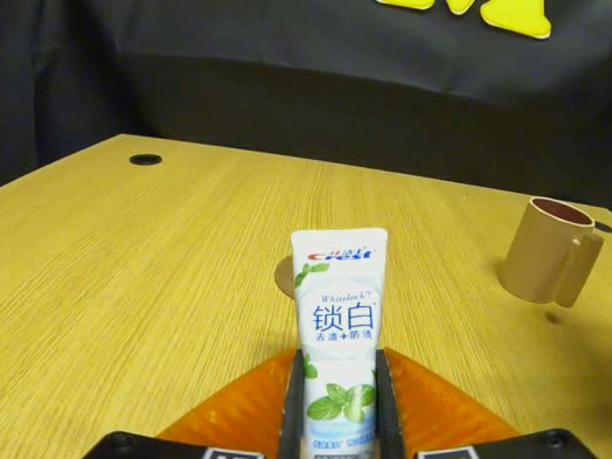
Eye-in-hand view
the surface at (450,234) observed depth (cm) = 43.0
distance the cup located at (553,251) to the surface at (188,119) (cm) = 58.8
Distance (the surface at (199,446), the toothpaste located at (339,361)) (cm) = 6.9
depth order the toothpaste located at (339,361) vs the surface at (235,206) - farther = surface at (235,206)
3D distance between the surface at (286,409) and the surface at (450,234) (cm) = 37.5
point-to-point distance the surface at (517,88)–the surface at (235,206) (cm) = 53.3
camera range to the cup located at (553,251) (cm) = 27.7
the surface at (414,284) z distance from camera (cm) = 32.3
